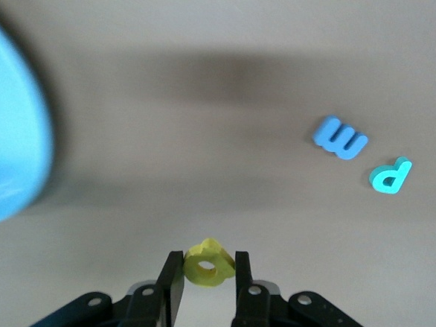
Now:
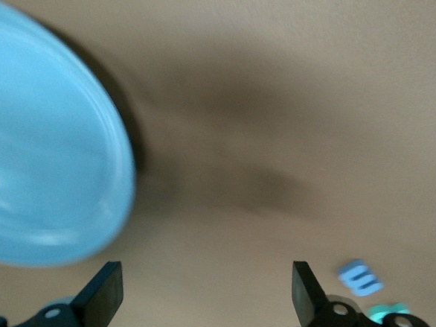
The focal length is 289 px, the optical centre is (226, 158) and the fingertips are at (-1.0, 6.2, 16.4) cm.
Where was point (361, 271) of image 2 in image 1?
[336, 126]
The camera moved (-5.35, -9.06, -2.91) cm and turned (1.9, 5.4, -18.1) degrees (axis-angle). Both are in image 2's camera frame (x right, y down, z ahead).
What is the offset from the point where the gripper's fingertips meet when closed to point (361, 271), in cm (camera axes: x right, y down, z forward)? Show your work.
Same point in image 1: (336, 126)
Lens distortion: small
With the camera's turn undone = (336, 126) rotated by (-1.9, -5.4, 18.1) degrees = (309, 167)
Parallax in y = 167 − 271 = -104 px
Pixels from centre = 167 − 158 = 9 px
Depth = (focal length × move down − pixels from centre × move ahead) / parallax = (289 × (-9.06) − 9 × (-2.91)) / (-104) = (-2618.34 − (-26.19)) / (-104) = -2592.15 / (-104) = 24.9 cm
Right of the camera = (x − centre x) × depth / focal length = (361 − 226) × 24.9 / 289 = 11.6 cm
Down from the camera = (y − centre y) × depth / focal length = (271 − 158) × 24.9 / 289 = 9.7 cm
Offset = (right, down, depth) − fingertips = (11.6, 9.7, 24.9) − (-1.0, 6.2, 16.4) = (12.6, 3.5, 8.5) cm
If I closed now, would that point be between the fingertips? no
